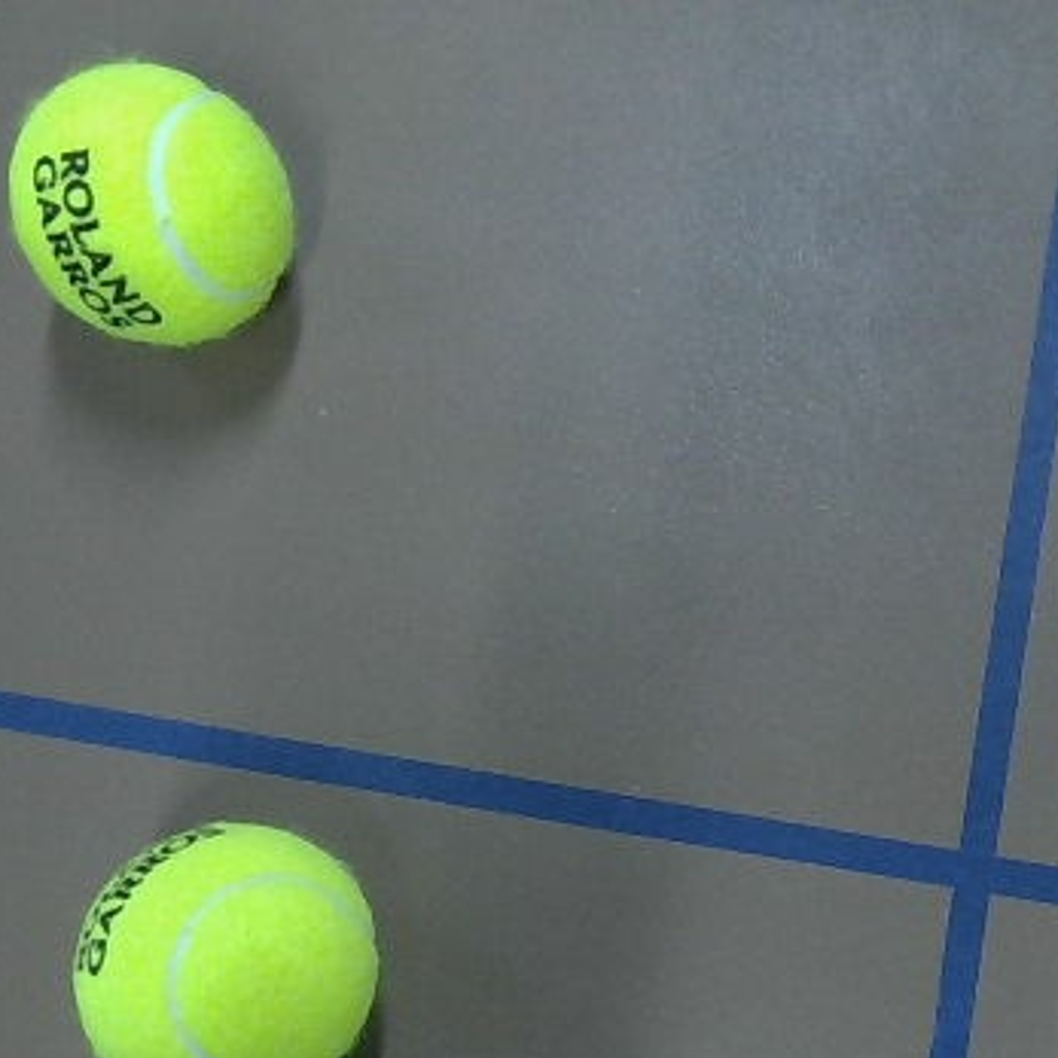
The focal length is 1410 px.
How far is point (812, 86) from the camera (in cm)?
41.2
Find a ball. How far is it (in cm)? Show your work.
Pixel: (147, 184)
Edges: (91, 322), (209, 87)
Size in pixels = sqrt((209 - 91)^2 + (322 - 87)^2) = 263 px
Physical size ≈ 6.6 cm
Depth = focal length * physical size / size in pixels = 1410 * 6.6 / 263 = 35.4 cm
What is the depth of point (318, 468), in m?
0.40
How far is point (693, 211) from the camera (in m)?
0.41
